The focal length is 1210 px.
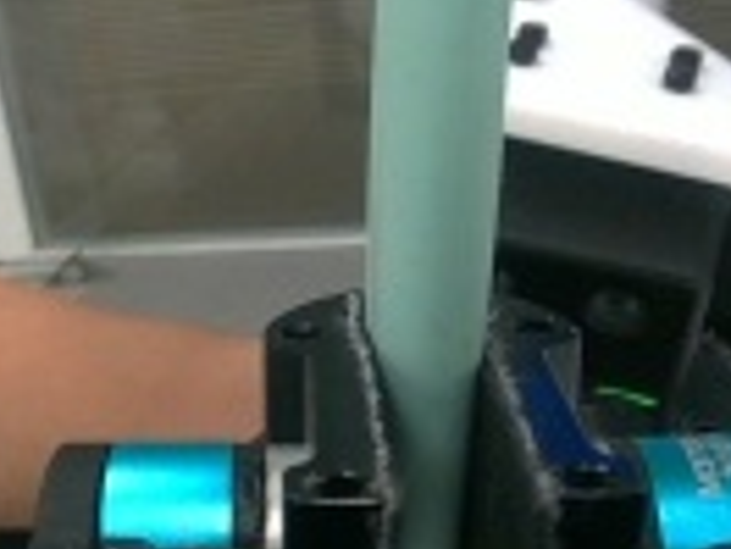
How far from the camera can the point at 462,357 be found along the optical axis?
9.7cm

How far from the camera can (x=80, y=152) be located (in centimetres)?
262.4

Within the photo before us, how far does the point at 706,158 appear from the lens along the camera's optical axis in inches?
7.01

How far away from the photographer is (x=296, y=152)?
8.358 feet

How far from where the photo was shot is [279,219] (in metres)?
2.62

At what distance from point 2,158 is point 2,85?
163 millimetres

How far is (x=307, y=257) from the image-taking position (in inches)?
103.25

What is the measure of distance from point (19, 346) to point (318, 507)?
0.32 metres

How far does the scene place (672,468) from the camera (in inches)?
3.32

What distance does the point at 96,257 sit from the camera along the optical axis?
106.99 inches

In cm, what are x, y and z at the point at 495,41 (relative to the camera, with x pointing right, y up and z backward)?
(0.9, 1.6, -8.8)

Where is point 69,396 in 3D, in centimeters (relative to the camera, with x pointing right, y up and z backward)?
(-9.4, -3.9, -37.4)

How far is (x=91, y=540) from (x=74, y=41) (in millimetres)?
2574

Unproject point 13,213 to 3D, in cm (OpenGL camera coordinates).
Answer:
(-80.4, 13.7, -270.8)

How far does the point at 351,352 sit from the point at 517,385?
0.01 meters

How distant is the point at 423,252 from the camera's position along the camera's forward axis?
9.2 cm
